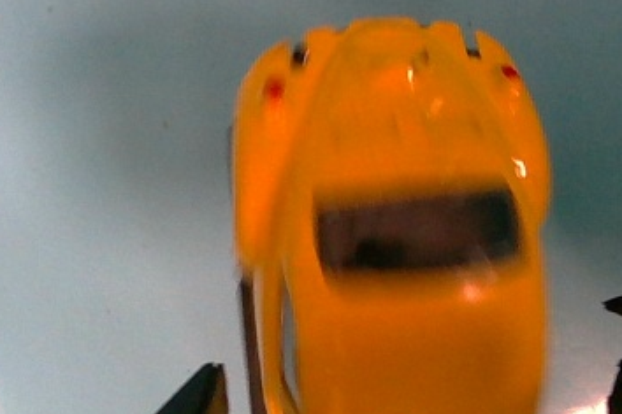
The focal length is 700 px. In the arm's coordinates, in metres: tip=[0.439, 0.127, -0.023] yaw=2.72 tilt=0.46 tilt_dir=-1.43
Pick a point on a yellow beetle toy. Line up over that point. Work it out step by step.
Yellow beetle toy: pixel (394, 299)
Spot straight below the gripper: (401, 367)
Gap right in the picture ≈ 0.001 m
Gap up in the picture ≈ 0.015 m
Picture right, in the arm's axes = (cos(yaw), sin(yaw)) = (cos(2.72), sin(2.72)) = (-0.912, 0.409)
Picture up, in the arm's axes = (-sin(yaw), cos(yaw)) = (-0.409, -0.912)
Move = gap right * picture right + gap up * picture up = 0.001 * (-0.912, 0.409) + 0.015 * (-0.409, -0.912) = (-0.007, -0.013) m
Goal = tip + move = (0.439, 0.127) + (-0.007, -0.013) = (0.432, 0.114) m
Distance to move = sqrt((-0.007)^2 + (-0.013)^2) = 0.015 m
Lined up before the move (within 0.02 m)? 0.015 < 0.02, so yes
